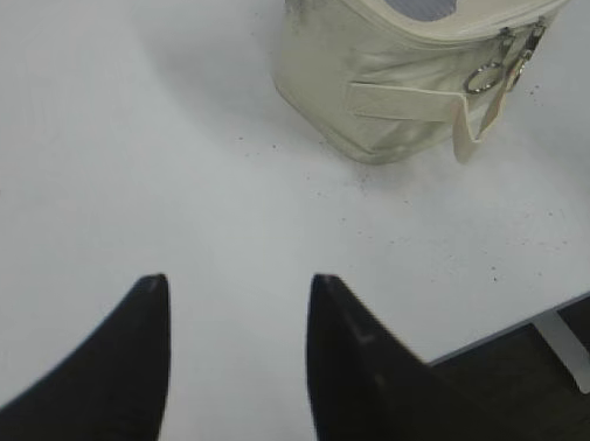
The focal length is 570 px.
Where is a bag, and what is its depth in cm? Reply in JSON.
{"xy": [421, 2], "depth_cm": 36.6}
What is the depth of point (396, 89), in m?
0.387
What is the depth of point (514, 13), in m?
0.366
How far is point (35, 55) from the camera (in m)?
0.518
